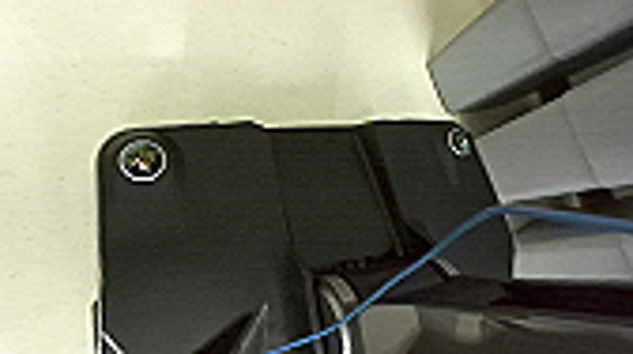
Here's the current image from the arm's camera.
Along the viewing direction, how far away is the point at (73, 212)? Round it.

Around 64 cm

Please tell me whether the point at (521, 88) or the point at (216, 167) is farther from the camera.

The point at (521, 88)

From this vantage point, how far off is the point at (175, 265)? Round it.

Around 41 cm

